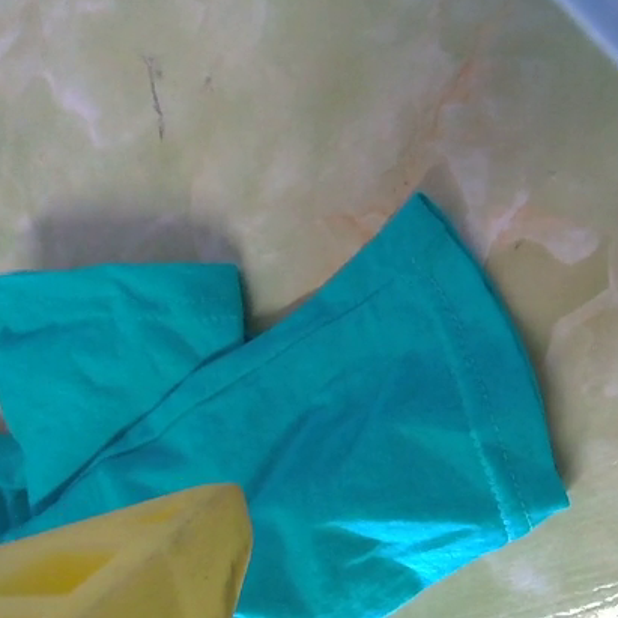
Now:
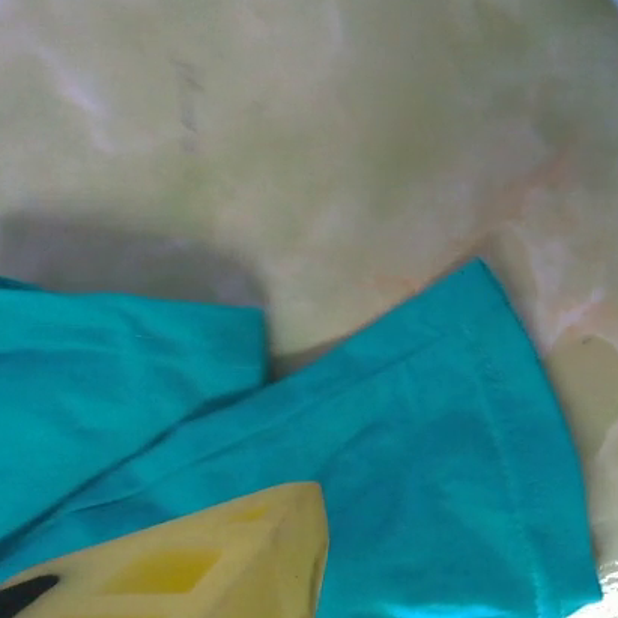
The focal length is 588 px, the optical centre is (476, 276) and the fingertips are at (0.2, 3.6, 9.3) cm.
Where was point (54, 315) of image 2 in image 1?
[64, 290]
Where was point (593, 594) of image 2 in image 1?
[559, 503]
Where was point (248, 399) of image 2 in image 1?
[237, 349]
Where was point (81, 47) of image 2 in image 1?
[70, 61]
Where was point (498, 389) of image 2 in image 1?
[453, 318]
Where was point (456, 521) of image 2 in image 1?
[416, 443]
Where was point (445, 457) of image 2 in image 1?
[407, 386]
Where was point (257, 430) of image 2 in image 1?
[243, 374]
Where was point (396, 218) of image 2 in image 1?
[334, 160]
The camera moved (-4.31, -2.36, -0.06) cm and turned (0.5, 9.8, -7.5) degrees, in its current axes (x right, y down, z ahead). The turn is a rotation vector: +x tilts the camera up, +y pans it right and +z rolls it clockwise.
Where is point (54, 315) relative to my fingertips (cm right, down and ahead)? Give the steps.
In image 1: (64, 290)
Lens distortion: small
With the camera's turn undone = (64, 290) rotated by (-0.5, -9.8, 7.5) degrees = (-106, 228)
Disparity in x = -106 - 54 = -160 px
Pixels from centre = -106 - 476 = -582 px
Depth = (focal length * move right - pixels from centre * move ahead) / disparity = (588 * (-4.31) - (-582) * (-0.06)) / (-160) = (-2534.28 - 34.92) / (-160) = -2569.2 / (-160) = 16.1 cm
Right of the camera = (x - centre x) * depth / focal length = (54 - 476) * 16.1 / 588 = -11.6 cm
Down from the camera = (y - centre y) * depth / focal length = (315 - 276) * 16.1 / 588 = 1.1 cm
Offset = (right, down, depth) - fingertips = (-11.6, 1.1, 16.1) - (0.2, 3.6, 9.3) = (-11.8, -2.5, 6.8) cm
Between the fingers? no
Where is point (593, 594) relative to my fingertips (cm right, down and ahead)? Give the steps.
In image 1: (559, 503)
Lens distortion: small
With the camera's turn undone = (559, 503) rotated by (-0.5, -9.8, 7.5) degrees = (428, 510)
Disparity in x = 428 - 593 = -165 px
Pixels from centre = 428 - 476 = -48 px
Depth = (focal length * move right - pixels from centre * move ahead) / disparity = (588 * (-4.31) - (-48) * (-0.06)) / (-165) = (-2534.28 - 2.88) / (-165) = -2537.16 / (-165) = 15.4 cm
Right of the camera = (x - centre x) * depth / focal length = (593 - 476) * 15.4 / 588 = 3.1 cm
Down from the camera = (y - centre y) * depth / focal length = (594 - 276) * 15.4 / 588 = 8.3 cm
Offset = (right, down, depth) - fingertips = (3.1, 8.3, 15.4) - (0.2, 3.6, 9.3) = (2.9, 4.7, 6.1) cm
Between the fingers? no
